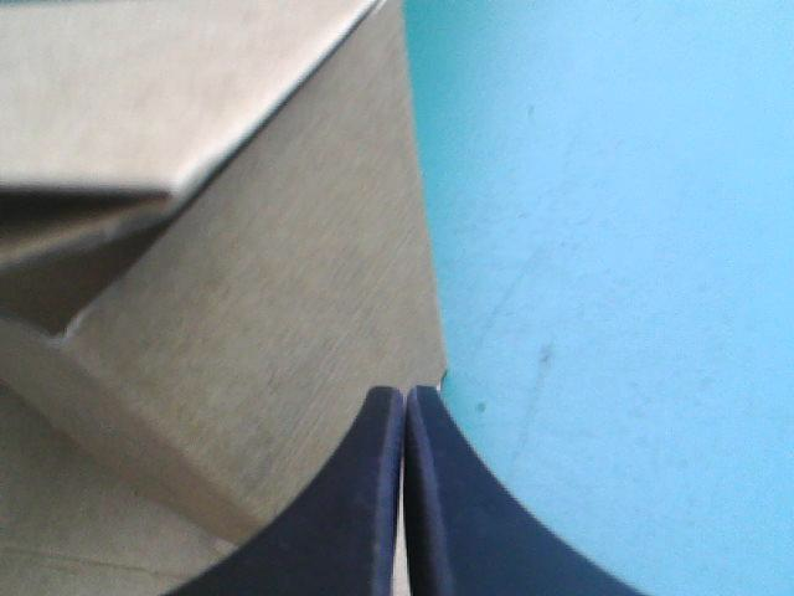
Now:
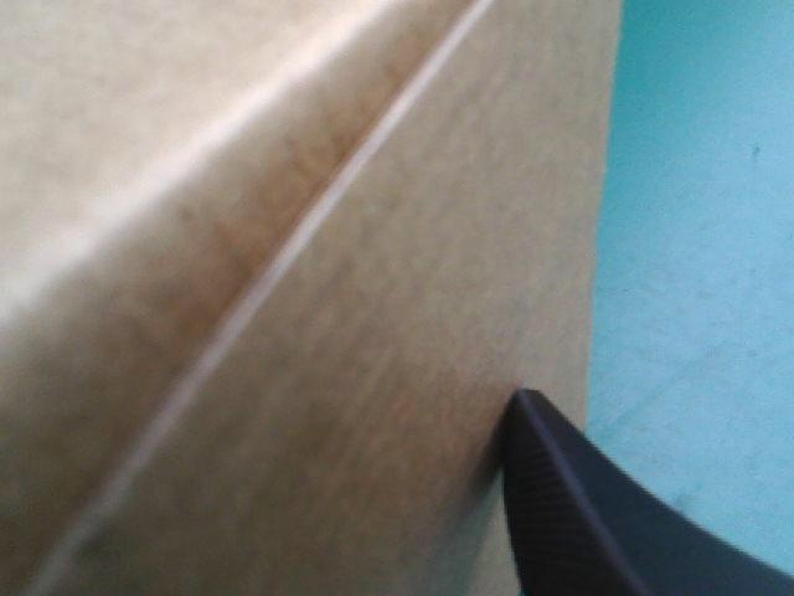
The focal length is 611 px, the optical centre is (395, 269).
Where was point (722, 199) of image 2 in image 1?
[518, 148]
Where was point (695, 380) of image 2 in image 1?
[533, 272]
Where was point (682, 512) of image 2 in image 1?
[548, 357]
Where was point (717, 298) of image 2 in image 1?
[532, 215]
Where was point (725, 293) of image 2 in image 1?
[536, 210]
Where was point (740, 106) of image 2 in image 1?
[512, 82]
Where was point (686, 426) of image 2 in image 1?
[535, 303]
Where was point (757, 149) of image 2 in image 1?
[531, 110]
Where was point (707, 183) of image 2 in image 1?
[506, 140]
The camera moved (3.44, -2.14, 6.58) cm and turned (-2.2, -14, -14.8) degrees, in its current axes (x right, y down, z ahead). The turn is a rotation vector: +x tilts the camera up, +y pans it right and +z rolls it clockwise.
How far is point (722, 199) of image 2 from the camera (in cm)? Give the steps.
Match in image 1: (518, 148)
Lens distortion: small
With the camera's turn undone = (518, 148) rotated by (2.2, 14, 14.8) degrees = (719, 171)
Shift in y = 171 - 199 = -28 px
Pixels from centre = 171 - 269 = -98 px
Depth = (focal length * move down - pixels from centre * move ahead) / shift = (611 * (-2.14) - (-98) * 6.58) / (-28) = (-1307.54 - (-644.84)) / (-28) = -662.7 / (-28) = 23.7 cm
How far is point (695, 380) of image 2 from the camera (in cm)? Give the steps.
Match in image 1: (533, 272)
Lens distortion: small
With the camera's turn undone = (533, 272) rotated by (2.2, 14, 14.8) degrees = (698, 307)
Shift in y = 307 - 380 = -73 px
Pixels from centre = 307 - 269 = 38 px
Depth = (focal length * move down - pixels from centre * move ahead) / shift = (611 * (-2.14) - 38 * 6.58) / (-73) = (-1307.54 - 250.04) / (-73) = -1557.58 / (-73) = 21.3 cm
